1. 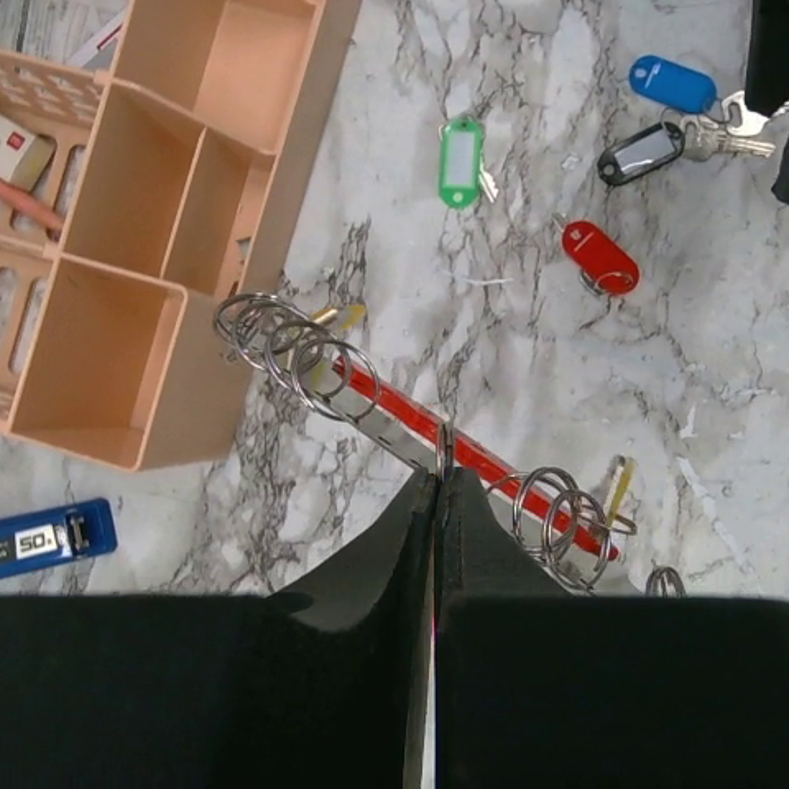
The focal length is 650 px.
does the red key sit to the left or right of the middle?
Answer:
Right.
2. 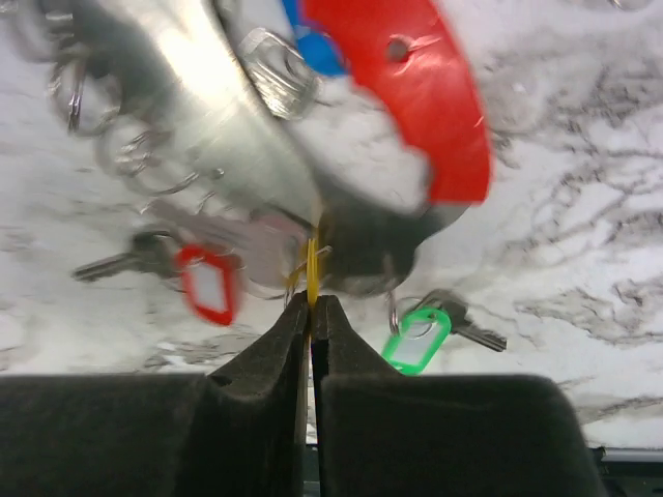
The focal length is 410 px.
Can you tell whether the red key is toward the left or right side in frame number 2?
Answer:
Left.
